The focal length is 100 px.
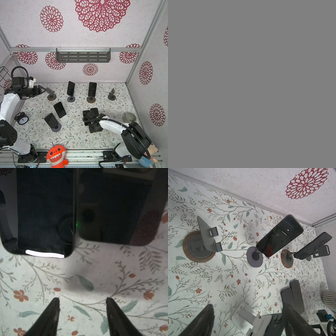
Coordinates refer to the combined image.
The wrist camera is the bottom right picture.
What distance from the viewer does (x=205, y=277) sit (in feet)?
0.97

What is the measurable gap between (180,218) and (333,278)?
984mm

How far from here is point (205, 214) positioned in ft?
1.11

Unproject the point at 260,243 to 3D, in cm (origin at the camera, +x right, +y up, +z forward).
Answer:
(2.7, 2.8, 34.5)

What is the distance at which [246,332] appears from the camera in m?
0.32

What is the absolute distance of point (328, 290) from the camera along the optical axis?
0.64m

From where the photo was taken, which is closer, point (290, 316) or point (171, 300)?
point (290, 316)

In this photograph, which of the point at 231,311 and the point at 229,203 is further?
the point at 229,203

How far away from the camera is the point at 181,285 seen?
0.26 meters

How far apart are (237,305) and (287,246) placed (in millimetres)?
387

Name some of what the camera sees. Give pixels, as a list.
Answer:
- empty wood-based stand [207, 235]

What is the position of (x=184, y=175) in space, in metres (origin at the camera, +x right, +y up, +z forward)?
(-0.230, 0.243, 0.335)

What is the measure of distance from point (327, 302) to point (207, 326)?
762 millimetres

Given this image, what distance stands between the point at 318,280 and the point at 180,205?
0.82 m

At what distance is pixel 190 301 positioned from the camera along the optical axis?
0.26 metres

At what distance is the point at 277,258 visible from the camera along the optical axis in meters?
0.49

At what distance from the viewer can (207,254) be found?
0.31 metres

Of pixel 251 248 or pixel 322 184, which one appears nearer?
pixel 251 248
